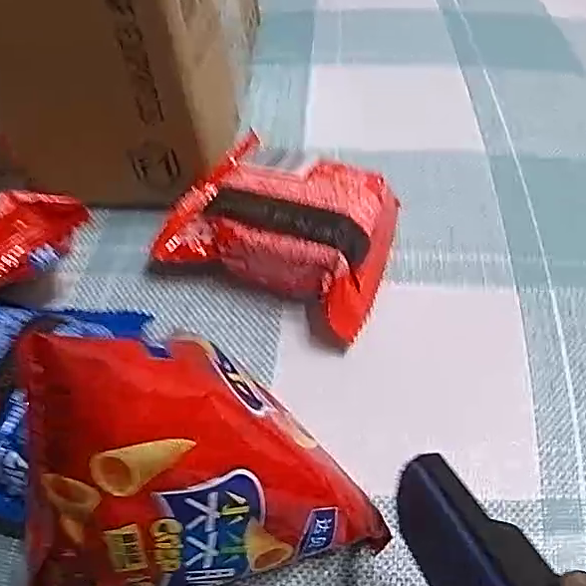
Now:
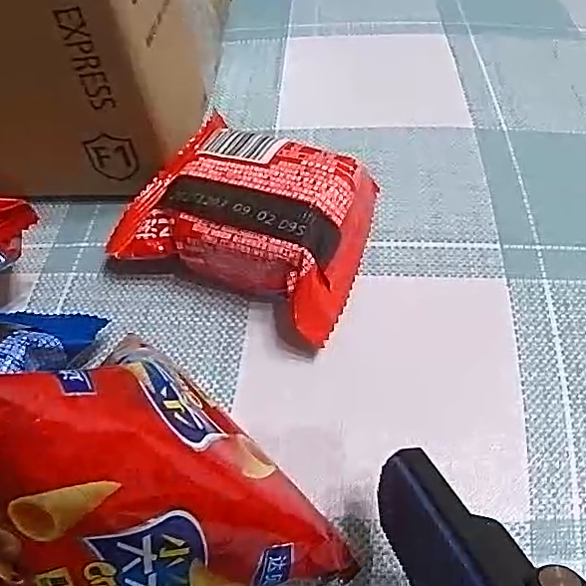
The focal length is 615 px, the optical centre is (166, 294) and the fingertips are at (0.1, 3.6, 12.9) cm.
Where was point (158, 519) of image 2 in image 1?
[224, 477]
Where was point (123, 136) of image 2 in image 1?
[167, 148]
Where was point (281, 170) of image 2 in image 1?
[316, 184]
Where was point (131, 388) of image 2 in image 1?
[201, 358]
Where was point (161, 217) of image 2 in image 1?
[203, 223]
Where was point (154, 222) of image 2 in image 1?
[197, 227]
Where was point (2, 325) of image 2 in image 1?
[54, 317]
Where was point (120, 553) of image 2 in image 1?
[187, 509]
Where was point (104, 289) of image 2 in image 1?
[144, 289]
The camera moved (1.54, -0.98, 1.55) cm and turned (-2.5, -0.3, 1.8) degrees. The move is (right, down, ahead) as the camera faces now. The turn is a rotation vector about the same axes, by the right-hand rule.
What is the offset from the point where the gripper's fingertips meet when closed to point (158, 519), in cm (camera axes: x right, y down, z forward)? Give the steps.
In image 1: (224, 477)
Lens distortion: small
With the camera's turn undone = (224, 477) rotated by (2.5, 0.3, -1.8) degrees = (232, 446)
Parallax in x = 232 - 158 = 74 px
Pixels from centre = 232 - 166 = 66 px
Depth = (focal length * move right - pixels from centre * move ahead) / parallax = (615 * 1.54 - 66 * 1.55) / 74 = (947.1 - 102.3) / 74 = 844.8 / 74 = 11.4 cm
Right of the camera ≈ -0.2 cm
Down from the camera ≈ 4.4 cm
From the fingertips = (right, down, depth) - fingertips = (-0.2, 4.4, 11.4) - (0.1, 3.6, 12.9) = (-0.3, 0.8, -1.5) cm
Between the fingers? yes
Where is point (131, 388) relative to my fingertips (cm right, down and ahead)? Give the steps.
In image 1: (201, 358)
Lens distortion: small
With the camera's turn undone = (201, 358) rotated by (2.5, 0.3, -1.8) degrees = (206, 330)
Parallax in x = 206 - 131 = 75 px
Pixels from centre = 206 - 166 = 40 px
Depth = (focal length * move right - pixels from centre * move ahead) / parallax = (615 * 1.54 - 40 * 1.55) / 75 = (947.1 - 62) / 75 = 885.1 / 75 = 11.8 cm
Right of the camera = (x - centre x) * depth / focal length = (131 - 166) * 11.8 / 615 = -0.7 cm
Down from the camera = (y - centre y) * depth / focal length = (388 - 294) * 11.8 / 615 = 1.8 cm
From the fingertips = (right, down, depth) - fingertips = (-0.7, 1.8, 11.8) - (0.1, 3.6, 12.9) = (-0.8, -1.8, -1.1) cm
Between the fingers? no
